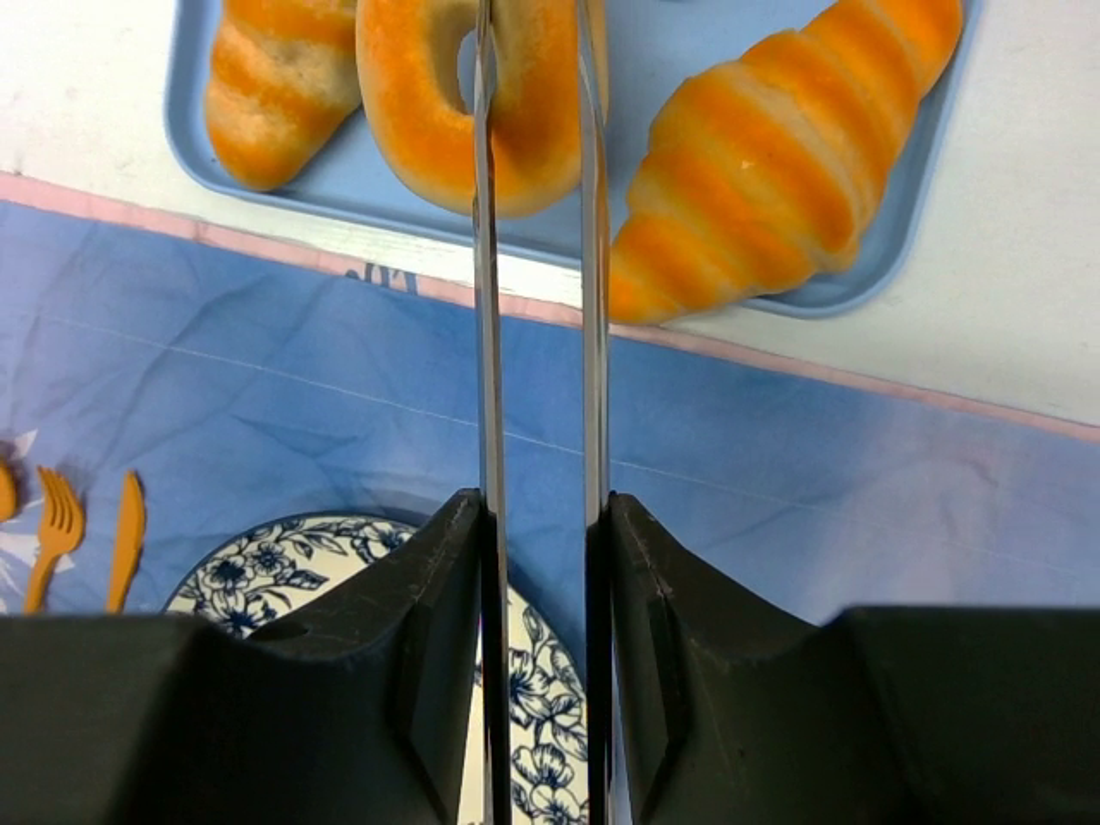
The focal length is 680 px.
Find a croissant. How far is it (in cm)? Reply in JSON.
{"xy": [753, 196], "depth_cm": 20.5}
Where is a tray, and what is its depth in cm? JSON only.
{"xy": [666, 42], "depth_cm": 25.5}
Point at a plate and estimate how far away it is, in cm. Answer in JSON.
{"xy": [284, 562], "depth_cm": 29.7}
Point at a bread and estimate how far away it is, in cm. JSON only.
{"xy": [409, 38], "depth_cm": 19.8}
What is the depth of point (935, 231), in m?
0.24
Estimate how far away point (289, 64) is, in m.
0.25
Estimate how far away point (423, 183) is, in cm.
20.6
